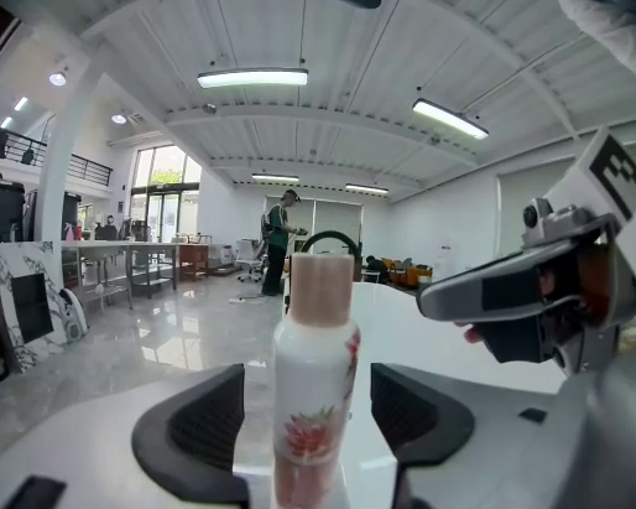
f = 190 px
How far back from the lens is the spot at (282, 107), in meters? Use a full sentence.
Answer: Along the camera's viewing axis, the spot at (282, 107) is 2.56 metres out.
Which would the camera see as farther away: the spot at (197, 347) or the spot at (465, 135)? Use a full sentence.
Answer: As for the spot at (197, 347) and the spot at (465, 135), the farther away is the spot at (465, 135).
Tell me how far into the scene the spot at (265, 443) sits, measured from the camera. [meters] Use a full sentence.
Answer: Seen from the camera, the spot at (265, 443) lies at a depth of 0.60 metres.
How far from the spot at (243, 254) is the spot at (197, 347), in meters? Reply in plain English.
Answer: Straight-line distance, the spot at (197, 347) to the spot at (243, 254): 3.01 metres.
